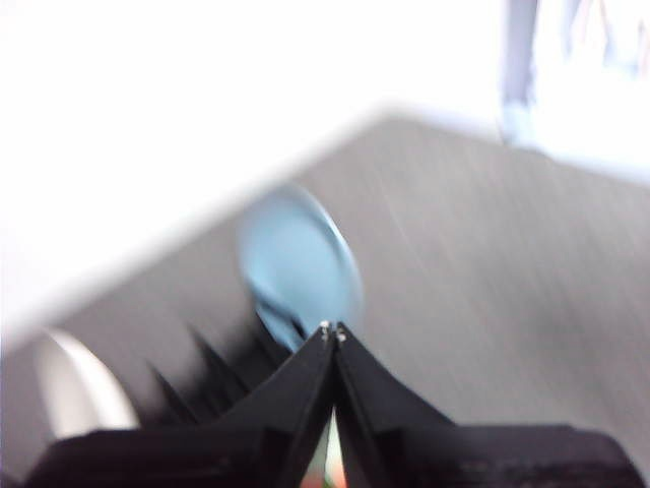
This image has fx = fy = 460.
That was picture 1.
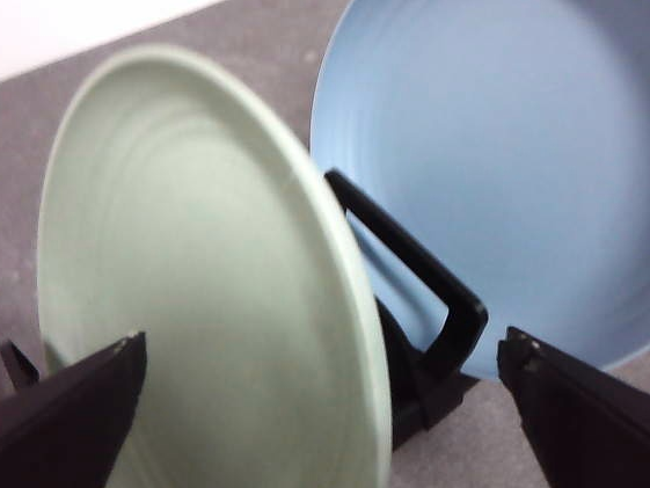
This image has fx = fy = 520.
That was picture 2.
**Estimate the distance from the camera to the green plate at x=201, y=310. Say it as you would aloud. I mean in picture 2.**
Nineteen centimetres

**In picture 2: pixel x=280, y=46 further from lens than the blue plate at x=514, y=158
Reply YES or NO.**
YES

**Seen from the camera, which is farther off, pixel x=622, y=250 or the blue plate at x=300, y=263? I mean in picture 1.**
Pixel x=622, y=250

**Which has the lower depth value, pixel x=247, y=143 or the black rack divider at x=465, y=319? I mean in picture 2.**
Pixel x=247, y=143

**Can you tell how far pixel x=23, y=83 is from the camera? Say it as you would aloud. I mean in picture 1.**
Sixty-two centimetres

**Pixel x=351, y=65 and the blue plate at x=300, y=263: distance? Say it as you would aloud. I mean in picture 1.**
Fifty-nine centimetres

